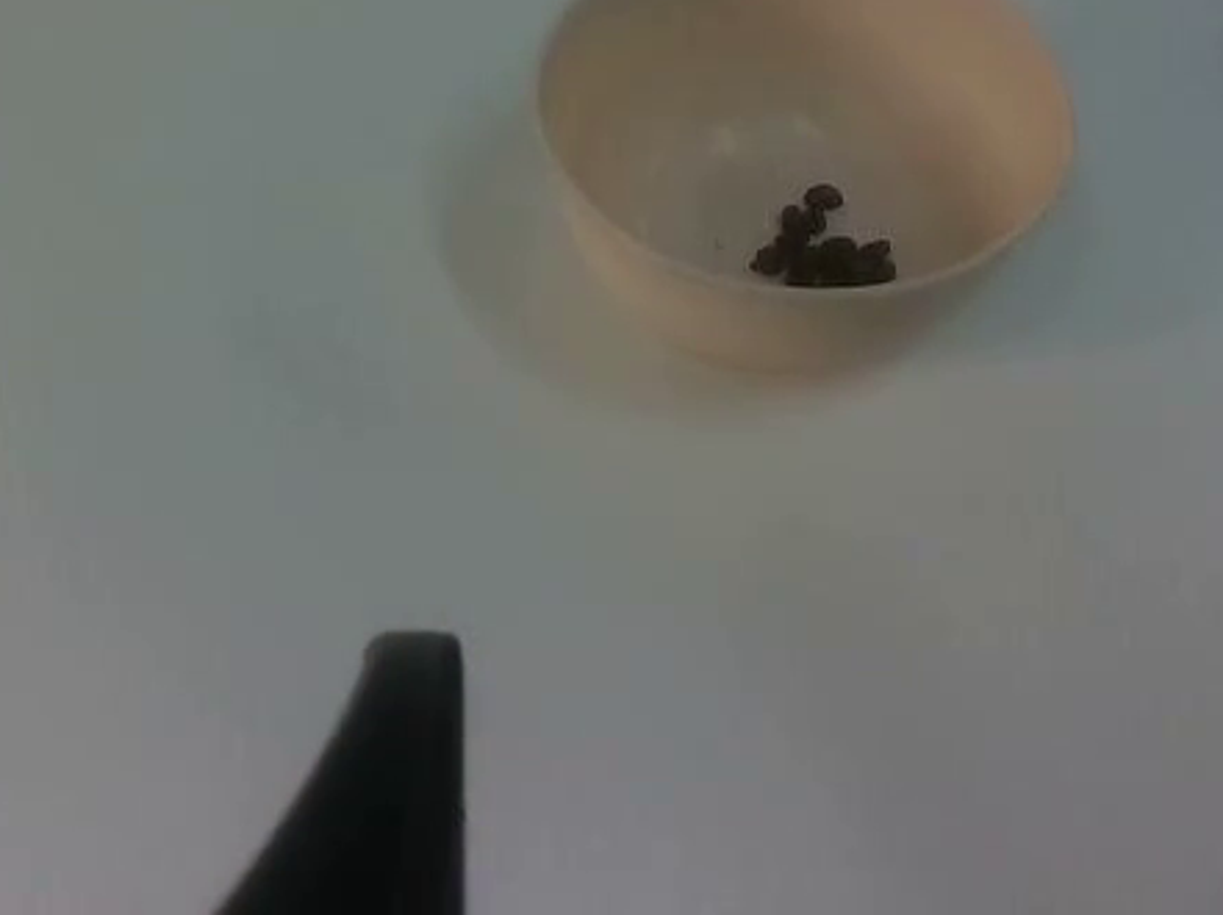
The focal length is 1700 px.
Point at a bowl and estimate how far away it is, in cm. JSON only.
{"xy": [730, 70], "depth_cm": 53.1}
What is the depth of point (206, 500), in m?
0.467
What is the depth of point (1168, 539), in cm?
44.9
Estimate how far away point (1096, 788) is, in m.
0.406
